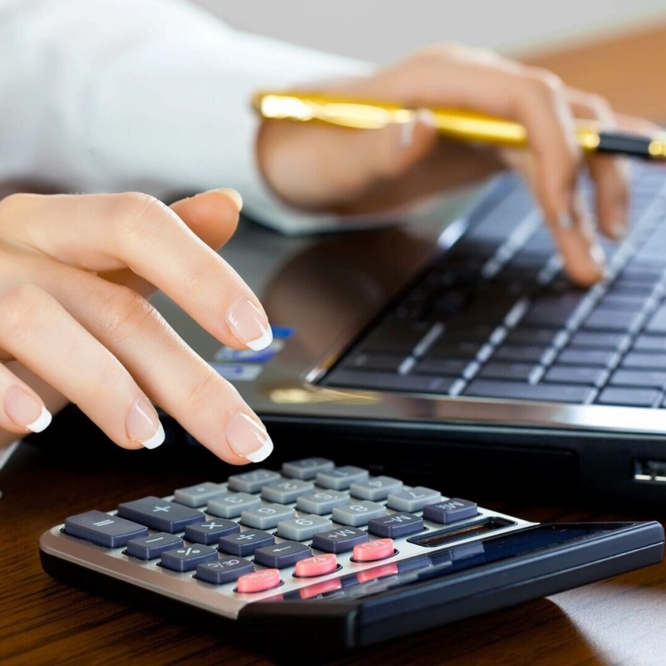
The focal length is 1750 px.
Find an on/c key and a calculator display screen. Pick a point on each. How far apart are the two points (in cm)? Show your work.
On/c key: pixel (258, 581), depth ~ 41.0 cm
Calculator display screen: pixel (450, 560), depth ~ 41.7 cm
Gap across the image ~ 4.6 cm
Depth gap = 41.7 - 41.0 = 0.7 cm
Total distance = sqrt(gap across the image**2 + depth gap**2) = sqrt(4.6**2 + 0.7**2) = 4.7 cm
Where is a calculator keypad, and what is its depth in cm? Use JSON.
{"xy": [277, 527], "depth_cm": 45.0}
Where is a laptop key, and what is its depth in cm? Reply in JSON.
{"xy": [530, 391], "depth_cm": 51.7}
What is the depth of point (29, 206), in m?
0.50
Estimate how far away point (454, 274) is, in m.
0.66
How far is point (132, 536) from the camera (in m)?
0.45
